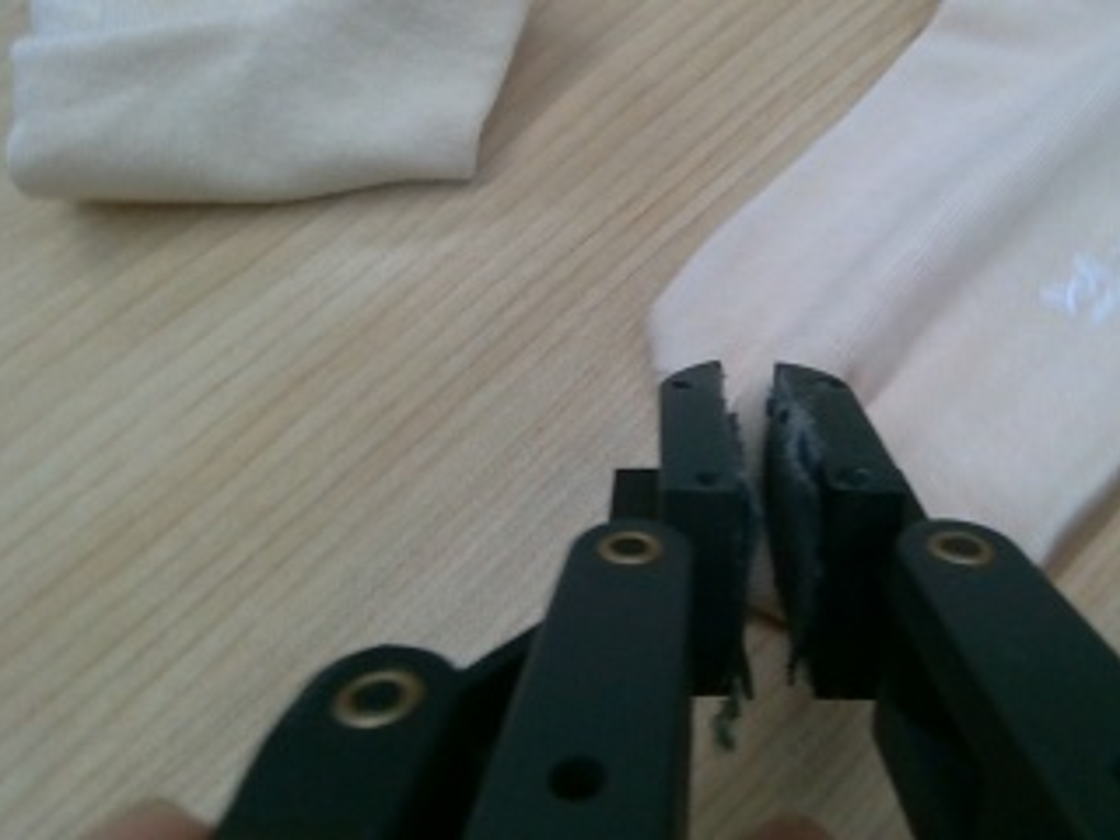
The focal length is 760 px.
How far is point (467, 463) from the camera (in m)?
0.12
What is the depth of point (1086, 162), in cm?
13.1
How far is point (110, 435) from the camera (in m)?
0.13
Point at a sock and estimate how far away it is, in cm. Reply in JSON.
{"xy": [194, 99], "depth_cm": 13.5}
